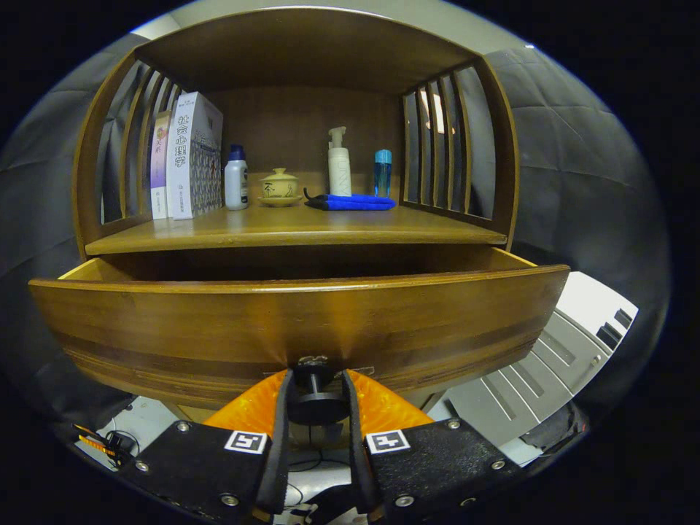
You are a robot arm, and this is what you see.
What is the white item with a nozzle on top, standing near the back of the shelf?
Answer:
It is a pump bottle.
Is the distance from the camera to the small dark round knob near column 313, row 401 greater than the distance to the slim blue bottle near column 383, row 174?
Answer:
nope
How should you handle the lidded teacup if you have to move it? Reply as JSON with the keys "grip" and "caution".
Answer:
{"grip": "hold the cup gently around its body and keep it upright", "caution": "the lid is likely loose and could slide off if the cup tips"}
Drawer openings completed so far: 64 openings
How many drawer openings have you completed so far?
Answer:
I have completed 64 openings so far.
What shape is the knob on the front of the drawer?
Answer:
The knob is round.
